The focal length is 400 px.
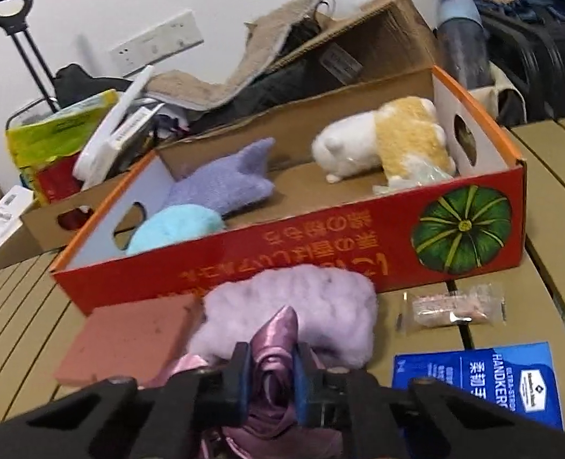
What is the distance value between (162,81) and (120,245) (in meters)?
0.32

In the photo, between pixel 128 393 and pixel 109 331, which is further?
pixel 109 331

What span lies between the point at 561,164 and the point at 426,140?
131mm

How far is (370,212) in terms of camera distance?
201mm

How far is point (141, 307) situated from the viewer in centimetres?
25.7

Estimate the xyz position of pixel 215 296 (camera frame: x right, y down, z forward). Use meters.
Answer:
(-0.039, 0.039, 0.230)

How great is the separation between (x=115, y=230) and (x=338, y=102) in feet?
0.84

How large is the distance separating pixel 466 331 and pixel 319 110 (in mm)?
276

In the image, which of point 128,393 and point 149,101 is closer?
point 128,393

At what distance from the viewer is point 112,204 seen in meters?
0.36

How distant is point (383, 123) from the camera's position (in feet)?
1.04

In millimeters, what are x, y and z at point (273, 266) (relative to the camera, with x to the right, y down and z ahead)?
(-5, 21, 230)

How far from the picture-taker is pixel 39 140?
0.44 metres

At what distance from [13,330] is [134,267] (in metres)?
0.27

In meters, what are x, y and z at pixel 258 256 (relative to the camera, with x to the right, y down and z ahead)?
(-0.013, 0.015, 0.227)

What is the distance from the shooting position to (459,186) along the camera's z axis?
18.6 cm

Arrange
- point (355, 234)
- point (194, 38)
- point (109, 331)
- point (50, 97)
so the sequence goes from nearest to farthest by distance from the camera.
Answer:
point (355, 234) < point (109, 331) < point (50, 97) < point (194, 38)

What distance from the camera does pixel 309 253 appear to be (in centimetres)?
22.3

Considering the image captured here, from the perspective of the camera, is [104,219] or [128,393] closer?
[128,393]

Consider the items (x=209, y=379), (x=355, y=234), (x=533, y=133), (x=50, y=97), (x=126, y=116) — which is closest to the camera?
(x=209, y=379)

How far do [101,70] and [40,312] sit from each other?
82.8 centimetres

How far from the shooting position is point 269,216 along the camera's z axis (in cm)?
36.2

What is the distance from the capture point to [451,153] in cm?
32.8
